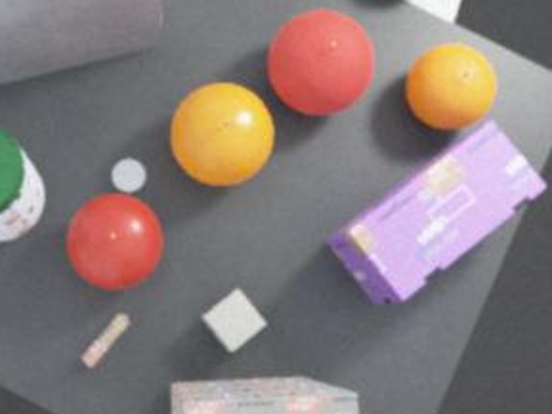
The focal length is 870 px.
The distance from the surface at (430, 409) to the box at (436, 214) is 15.5 cm.
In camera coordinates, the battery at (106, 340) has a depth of 63.9 cm.
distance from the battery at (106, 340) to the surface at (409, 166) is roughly 27.1 cm
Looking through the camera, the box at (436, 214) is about 62.6 cm away.
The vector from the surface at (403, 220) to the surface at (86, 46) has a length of 26.2 cm.
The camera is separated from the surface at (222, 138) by 61.4 cm.
